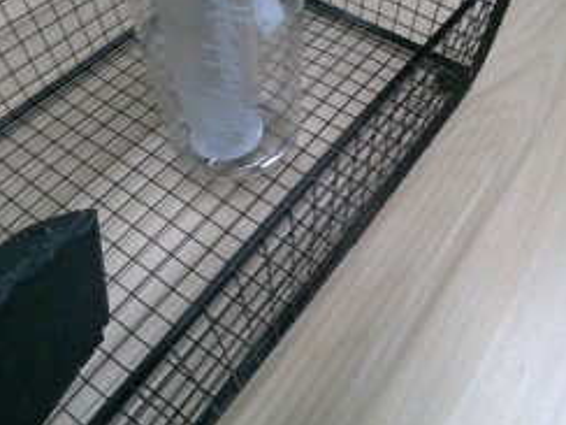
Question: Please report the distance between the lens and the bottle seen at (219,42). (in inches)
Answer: 7.6 inches.

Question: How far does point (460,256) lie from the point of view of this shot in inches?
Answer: 10.2 inches.

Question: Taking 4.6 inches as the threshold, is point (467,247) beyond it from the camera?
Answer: Yes.

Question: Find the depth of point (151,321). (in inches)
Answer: 9.6 inches.

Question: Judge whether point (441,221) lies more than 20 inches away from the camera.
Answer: No.

